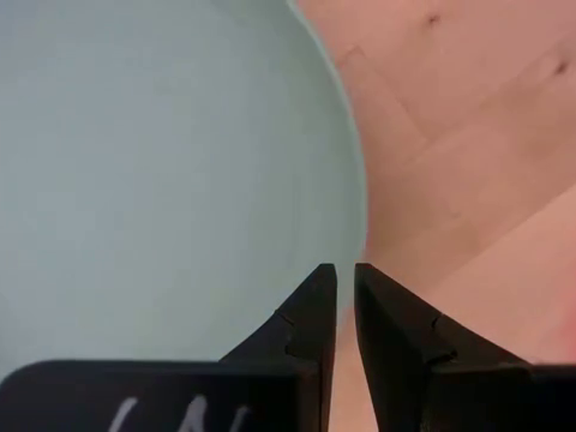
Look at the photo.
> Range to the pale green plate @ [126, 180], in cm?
16 cm
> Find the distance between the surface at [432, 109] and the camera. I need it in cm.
15 cm
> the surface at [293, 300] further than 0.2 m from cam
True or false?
false
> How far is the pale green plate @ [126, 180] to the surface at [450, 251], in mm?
135 mm
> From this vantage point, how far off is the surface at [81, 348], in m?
0.18 m
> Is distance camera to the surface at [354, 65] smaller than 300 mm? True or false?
true
